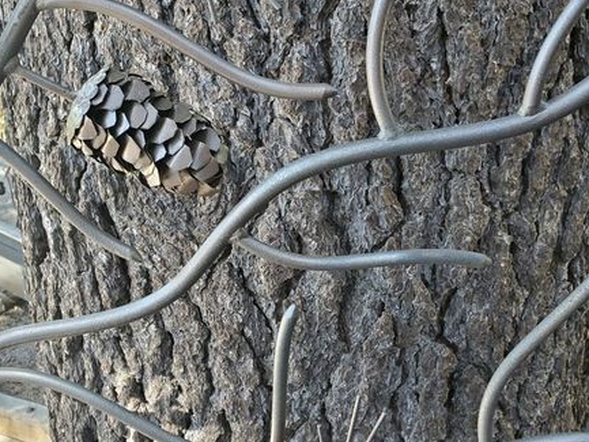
What's the biggest dimension of the metal pine cone sculpture located at (146, 133) (inches)? 5.9 inches
Measure the width of the metal pine cone sculpture located at (146, 133) from the image. [inches] 3.1 inches
What's the camera's distance to the metal pine cone sculpture located at (146, 133) (inches)? 45.7 inches
